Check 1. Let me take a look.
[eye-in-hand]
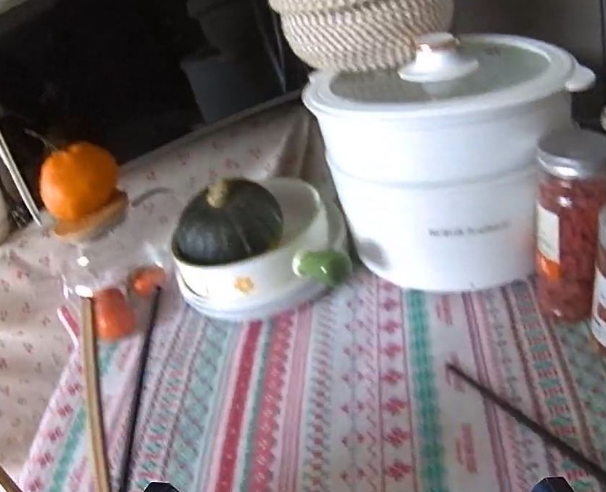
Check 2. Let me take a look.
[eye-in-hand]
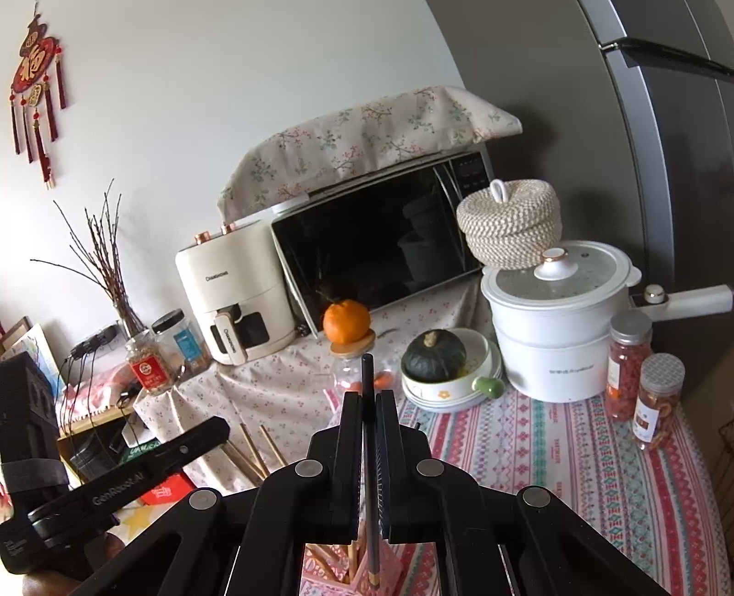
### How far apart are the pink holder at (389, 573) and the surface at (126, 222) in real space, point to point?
roughly 1111 millimetres

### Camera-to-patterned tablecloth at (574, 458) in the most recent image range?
roughly 352 millimetres

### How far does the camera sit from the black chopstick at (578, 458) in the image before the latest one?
roughly 289 millimetres

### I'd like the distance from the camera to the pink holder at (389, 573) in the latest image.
roughly 276 millimetres

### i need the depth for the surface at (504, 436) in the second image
roughly 440 millimetres

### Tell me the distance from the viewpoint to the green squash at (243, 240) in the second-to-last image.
roughly 476 millimetres

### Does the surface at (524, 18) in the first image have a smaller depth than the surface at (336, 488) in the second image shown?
no

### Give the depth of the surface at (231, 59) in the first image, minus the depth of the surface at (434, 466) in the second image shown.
559 millimetres

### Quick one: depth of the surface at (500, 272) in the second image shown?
roughly 508 millimetres

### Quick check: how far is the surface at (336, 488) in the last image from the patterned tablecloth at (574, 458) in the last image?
roughly 425 millimetres

